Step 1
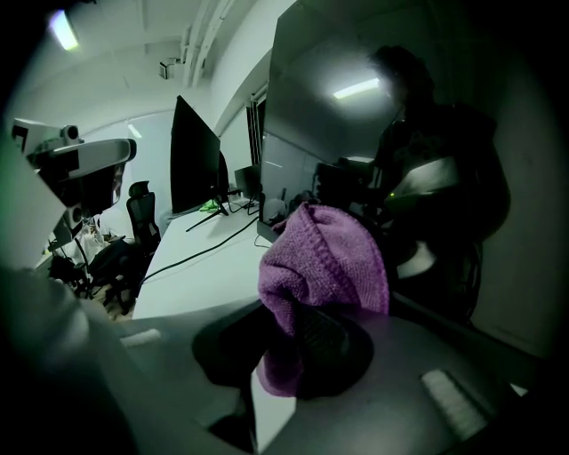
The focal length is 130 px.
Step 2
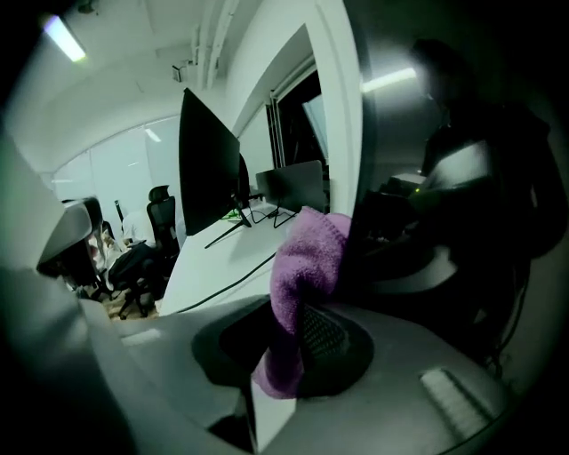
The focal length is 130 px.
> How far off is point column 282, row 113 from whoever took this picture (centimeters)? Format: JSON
{"value_cm": 101.9}
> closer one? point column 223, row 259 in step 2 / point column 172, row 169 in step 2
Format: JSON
{"value": "point column 223, row 259 in step 2"}
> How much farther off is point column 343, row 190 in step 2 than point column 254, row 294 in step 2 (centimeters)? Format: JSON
{"value_cm": 25.0}
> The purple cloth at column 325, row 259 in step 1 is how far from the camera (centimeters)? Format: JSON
{"value_cm": 8.0}
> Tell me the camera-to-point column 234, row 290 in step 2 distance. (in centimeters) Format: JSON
{"value_cm": 27.9}
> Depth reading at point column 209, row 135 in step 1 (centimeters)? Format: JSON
{"value_cm": 55.3}
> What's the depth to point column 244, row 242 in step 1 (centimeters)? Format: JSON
{"value_cm": 39.7}
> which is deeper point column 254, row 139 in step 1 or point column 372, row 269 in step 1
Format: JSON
{"value": "point column 254, row 139 in step 1"}
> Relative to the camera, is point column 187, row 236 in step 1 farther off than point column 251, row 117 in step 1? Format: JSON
{"value": false}
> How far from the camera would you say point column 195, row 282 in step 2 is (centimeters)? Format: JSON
{"value_cm": 31.0}
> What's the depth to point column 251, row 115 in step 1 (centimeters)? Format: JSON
{"value_cm": 112.1}
